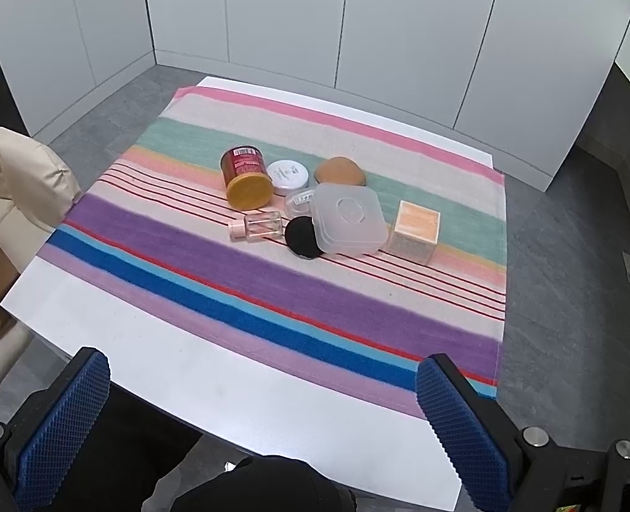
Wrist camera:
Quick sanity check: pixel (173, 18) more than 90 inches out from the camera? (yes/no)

No

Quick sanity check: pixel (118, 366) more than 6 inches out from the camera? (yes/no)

Yes

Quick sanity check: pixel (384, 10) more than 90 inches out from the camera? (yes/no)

No

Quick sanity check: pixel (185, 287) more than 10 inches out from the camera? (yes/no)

Yes

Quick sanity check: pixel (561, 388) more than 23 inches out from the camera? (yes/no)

Yes

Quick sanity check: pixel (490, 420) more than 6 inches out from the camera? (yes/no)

No

